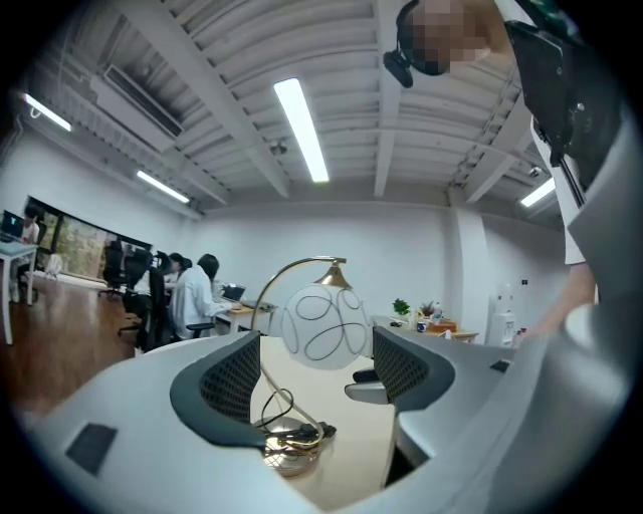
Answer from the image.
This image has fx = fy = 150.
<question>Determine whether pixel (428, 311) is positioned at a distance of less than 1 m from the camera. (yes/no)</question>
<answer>no</answer>
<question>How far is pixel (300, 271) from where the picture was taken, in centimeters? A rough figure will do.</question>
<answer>255 cm</answer>
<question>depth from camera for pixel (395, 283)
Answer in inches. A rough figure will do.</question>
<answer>86 in</answer>
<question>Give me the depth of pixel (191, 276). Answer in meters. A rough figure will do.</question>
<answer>1.05 m</answer>
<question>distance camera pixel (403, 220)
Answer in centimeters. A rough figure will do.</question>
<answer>233 cm</answer>
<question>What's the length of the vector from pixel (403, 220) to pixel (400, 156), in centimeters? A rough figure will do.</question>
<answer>102 cm</answer>
